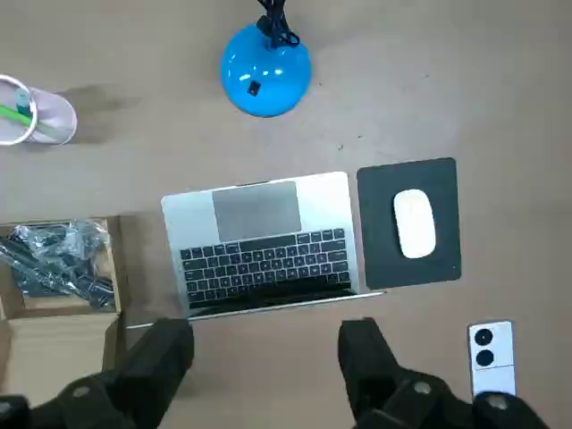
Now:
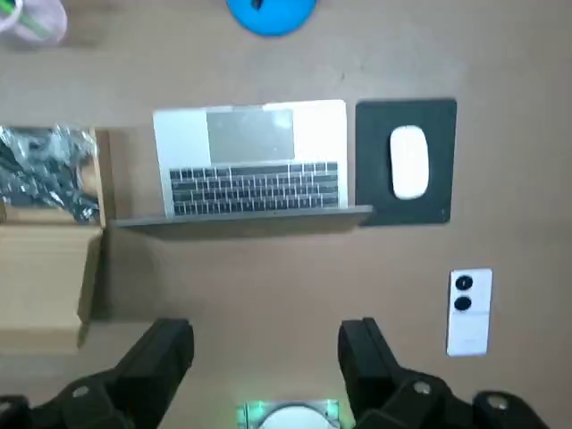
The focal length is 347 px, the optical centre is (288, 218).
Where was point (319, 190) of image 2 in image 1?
[328, 258]
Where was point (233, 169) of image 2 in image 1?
[242, 244]
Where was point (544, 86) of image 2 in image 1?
[540, 139]
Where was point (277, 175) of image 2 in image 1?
[285, 247]
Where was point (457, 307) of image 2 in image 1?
[479, 363]
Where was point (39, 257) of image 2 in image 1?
[58, 348]
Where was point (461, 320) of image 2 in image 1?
[485, 375]
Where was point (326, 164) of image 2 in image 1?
[333, 232]
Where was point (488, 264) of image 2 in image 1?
[506, 317]
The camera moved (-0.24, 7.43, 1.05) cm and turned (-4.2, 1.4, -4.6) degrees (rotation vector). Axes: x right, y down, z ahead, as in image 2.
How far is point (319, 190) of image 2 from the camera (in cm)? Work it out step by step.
In image 1: (328, 258)
Lens distortion: small
Corrected for the turn = (328, 258) rotated by (4.2, -1.4, 4.6) degrees = (317, 235)
Disparity in y = 235 − 190 = 45 px
Pixels from centre = 235 − 218 = 17 px
Depth = (focal length × move down − pixels from centre × move ahead) / disparity = (347 × 7.43 − 17 × 1.05) / 45 = (2578.21 − 17.85) / 45 = 2560.36 / 45 = 56.9 cm
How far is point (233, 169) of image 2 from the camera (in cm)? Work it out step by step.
In image 1: (242, 244)
Lens distortion: small
Corrected for the turn = (242, 244) rotated by (4.2, -1.4, 4.6) degrees = (233, 214)
Disparity in y = 214 − 169 = 45 px
Pixels from centre = 214 − 218 = -4 px
Depth = (focal length × move down − pixels from centre × move ahead) / disparity = (347 × 7.43 − (-4) × 1.05) / 45 = (2578.21 − (-4.2)) / 45 = 2582.41 / 45 = 57.4 cm
